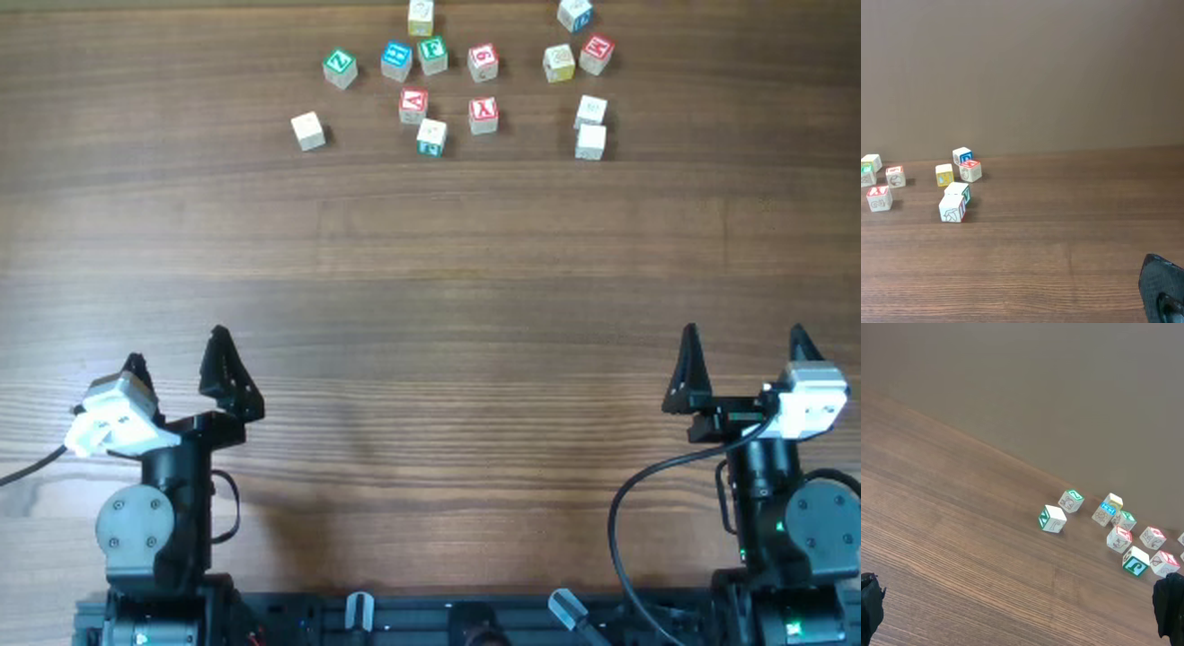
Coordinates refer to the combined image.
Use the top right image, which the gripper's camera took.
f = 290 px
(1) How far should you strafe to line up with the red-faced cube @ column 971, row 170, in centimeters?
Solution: left 5.4 cm
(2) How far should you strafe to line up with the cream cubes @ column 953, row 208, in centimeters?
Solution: left 7.0 cm
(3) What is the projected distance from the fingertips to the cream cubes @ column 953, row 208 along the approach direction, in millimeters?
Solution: approx. 280 mm
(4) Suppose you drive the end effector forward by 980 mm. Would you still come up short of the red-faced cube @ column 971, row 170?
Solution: no
